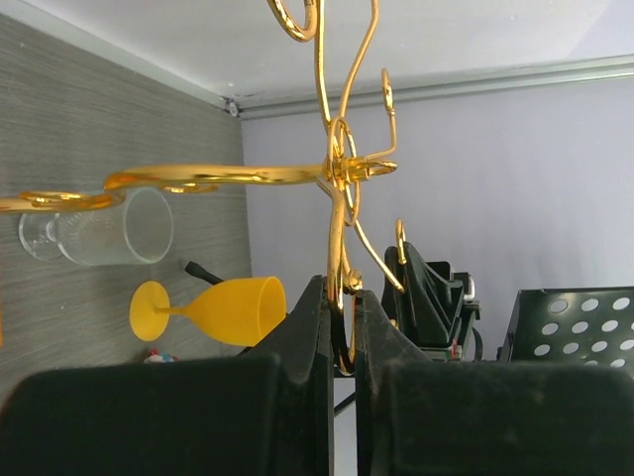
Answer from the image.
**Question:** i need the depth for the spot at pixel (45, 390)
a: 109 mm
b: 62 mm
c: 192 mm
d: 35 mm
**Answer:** d

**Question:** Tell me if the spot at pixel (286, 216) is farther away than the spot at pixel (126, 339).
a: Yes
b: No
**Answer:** a

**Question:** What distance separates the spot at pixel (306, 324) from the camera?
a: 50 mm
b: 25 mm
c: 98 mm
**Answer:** c

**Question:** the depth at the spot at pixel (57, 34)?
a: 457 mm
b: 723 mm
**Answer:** a

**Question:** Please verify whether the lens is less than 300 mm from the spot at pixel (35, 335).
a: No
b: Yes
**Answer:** a

